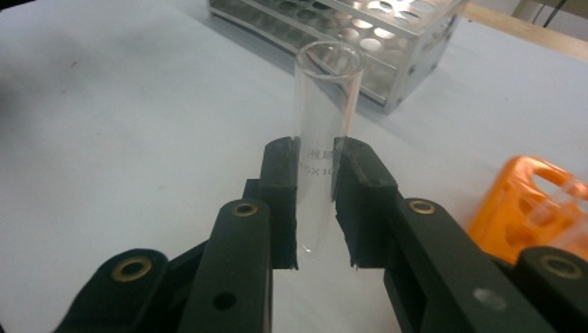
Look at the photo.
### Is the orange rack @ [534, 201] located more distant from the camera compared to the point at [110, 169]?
No

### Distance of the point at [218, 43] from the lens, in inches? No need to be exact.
12

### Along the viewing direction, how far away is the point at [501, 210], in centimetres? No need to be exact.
15

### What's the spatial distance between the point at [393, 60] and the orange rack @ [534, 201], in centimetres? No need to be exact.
14

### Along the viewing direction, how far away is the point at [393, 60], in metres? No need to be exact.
0.23

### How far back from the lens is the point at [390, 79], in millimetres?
242

